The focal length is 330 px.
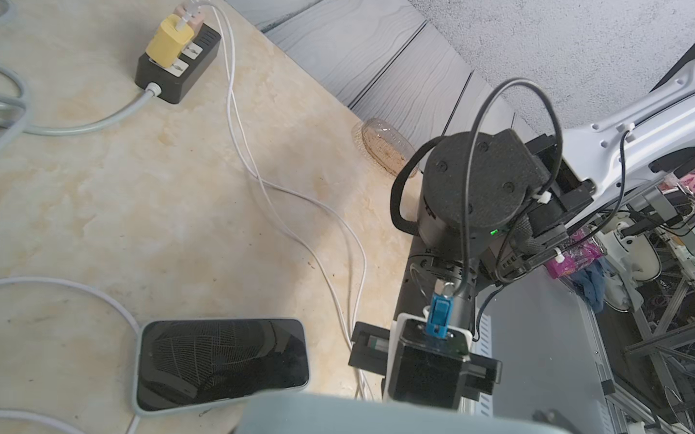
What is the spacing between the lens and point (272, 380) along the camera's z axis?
32.4 cm

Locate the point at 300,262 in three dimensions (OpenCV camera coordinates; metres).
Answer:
(-0.055, 0.055, 0.419)

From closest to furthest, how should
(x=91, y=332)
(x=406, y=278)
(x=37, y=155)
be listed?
1. (x=406, y=278)
2. (x=91, y=332)
3. (x=37, y=155)

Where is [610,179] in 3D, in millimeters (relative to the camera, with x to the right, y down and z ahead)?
(217, -29, 241)

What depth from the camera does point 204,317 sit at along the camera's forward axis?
33.0 cm

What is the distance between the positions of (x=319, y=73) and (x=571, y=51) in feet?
1.764

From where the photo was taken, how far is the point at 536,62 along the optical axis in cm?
68.2

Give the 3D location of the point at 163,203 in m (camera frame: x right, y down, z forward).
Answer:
(-0.188, -0.012, 0.371)

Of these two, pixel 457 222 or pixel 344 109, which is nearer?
pixel 457 222

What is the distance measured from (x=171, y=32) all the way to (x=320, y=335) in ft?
1.200

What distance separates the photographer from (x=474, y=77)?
71.6 centimetres

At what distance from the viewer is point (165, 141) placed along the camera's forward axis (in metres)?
0.414

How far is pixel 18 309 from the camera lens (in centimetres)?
27.2

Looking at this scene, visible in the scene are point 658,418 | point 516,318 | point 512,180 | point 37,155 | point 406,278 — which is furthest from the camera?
point 658,418

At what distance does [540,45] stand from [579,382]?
0.672m

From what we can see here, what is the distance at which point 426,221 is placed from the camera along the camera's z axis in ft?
0.665

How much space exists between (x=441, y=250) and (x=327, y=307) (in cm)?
22.3

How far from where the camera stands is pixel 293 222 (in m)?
0.446

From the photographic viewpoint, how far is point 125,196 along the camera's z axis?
0.357 m

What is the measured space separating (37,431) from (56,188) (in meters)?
0.186

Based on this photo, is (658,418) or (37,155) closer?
(37,155)

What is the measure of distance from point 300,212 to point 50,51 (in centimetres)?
30.4

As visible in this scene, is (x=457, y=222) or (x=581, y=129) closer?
(x=457, y=222)
